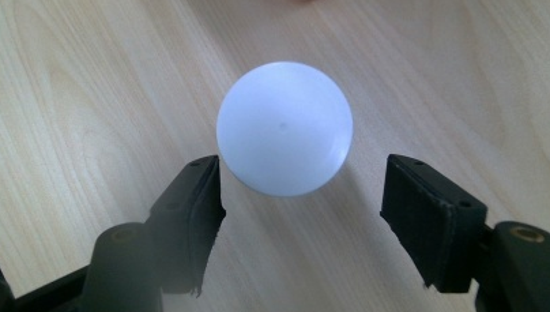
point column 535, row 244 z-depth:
6.0 cm
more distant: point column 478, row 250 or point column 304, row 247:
point column 304, row 247
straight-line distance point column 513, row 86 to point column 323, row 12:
9.5 cm
